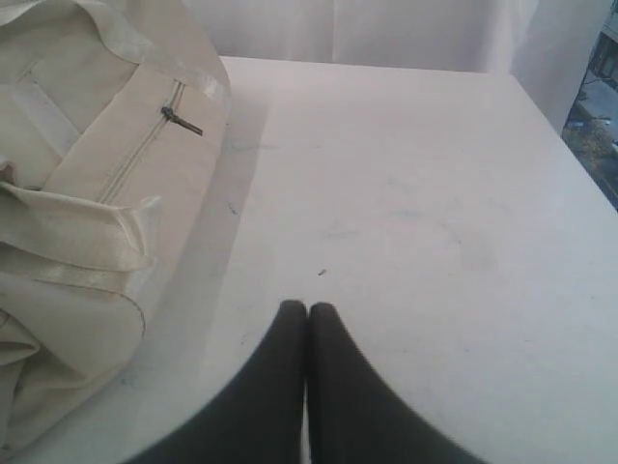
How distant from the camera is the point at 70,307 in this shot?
0.232 metres

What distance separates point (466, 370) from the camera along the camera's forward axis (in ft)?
0.960

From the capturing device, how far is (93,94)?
0.359 m

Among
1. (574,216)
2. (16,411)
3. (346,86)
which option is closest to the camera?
(16,411)

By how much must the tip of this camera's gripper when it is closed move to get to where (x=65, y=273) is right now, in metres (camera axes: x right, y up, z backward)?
(-0.121, 0.002, -0.121)

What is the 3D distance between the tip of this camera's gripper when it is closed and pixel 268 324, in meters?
0.198

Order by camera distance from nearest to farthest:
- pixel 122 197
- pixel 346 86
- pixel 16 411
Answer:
1. pixel 16 411
2. pixel 122 197
3. pixel 346 86

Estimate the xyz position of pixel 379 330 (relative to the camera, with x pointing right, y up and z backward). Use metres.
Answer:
(0.048, -0.077, -0.313)

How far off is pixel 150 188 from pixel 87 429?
14.6 cm

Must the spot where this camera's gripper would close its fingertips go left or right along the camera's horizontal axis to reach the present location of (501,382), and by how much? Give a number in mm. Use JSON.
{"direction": "right", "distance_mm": 117}

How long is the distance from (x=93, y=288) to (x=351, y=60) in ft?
2.077

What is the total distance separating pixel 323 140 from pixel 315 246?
0.570 ft

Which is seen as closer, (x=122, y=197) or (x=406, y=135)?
(x=122, y=197)

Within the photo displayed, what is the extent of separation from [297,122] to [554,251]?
0.971ft

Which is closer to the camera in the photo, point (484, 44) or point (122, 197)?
point (122, 197)

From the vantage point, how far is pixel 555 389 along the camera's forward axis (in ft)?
0.939

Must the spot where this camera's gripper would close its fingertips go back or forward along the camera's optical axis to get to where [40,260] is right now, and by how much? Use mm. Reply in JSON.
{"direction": "forward", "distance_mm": 120}

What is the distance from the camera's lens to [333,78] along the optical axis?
65.3cm

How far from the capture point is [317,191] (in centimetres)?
43.6

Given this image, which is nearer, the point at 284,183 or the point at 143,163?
the point at 143,163

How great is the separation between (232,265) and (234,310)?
4.4 centimetres

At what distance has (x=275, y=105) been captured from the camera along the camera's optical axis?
57.7 centimetres

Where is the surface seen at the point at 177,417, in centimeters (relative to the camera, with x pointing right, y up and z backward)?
(-7.1, -11.1, -26.0)

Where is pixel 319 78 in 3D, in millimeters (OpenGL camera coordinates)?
(16, 183, -650)

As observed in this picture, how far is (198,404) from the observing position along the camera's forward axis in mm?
266

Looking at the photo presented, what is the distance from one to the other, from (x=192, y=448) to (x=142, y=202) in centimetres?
26.1

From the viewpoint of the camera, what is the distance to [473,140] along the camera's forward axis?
1.744 ft
